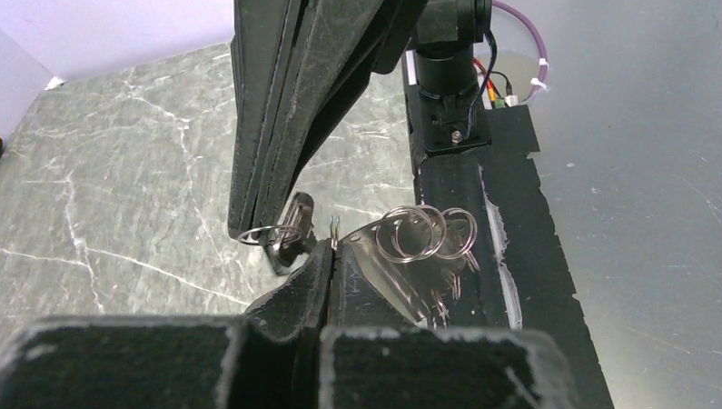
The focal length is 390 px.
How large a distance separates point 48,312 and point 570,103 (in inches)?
24.70

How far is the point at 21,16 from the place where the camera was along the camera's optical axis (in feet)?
2.221

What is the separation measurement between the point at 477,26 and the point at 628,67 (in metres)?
0.190

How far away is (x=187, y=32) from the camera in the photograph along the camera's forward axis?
27.93 inches

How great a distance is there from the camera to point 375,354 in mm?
32

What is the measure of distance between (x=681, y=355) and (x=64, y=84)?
98.9 centimetres

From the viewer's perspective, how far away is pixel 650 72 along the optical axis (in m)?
0.410

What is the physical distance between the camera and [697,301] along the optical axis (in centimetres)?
29.1

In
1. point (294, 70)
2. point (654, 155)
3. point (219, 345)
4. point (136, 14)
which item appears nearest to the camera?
point (219, 345)

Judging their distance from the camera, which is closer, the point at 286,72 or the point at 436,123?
the point at 286,72

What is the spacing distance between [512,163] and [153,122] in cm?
51.8

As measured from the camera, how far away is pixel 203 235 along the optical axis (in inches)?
17.52

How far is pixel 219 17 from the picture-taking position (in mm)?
689

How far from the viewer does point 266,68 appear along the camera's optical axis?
9.3 centimetres

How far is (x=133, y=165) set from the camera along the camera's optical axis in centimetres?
54.6

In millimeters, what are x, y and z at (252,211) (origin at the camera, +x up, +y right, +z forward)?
(-2, -29, 105)

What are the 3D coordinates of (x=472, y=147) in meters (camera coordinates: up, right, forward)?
(0.059, 0.116, 0.412)

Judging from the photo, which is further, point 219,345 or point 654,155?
point 654,155

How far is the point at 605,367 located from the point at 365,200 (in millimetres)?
248

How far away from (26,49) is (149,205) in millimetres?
529

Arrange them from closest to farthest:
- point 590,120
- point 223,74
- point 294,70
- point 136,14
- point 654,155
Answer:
point 294,70 < point 654,155 < point 590,120 < point 223,74 < point 136,14

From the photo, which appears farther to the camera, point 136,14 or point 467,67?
point 136,14

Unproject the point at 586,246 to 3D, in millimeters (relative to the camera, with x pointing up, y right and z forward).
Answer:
(-35, 189, 331)
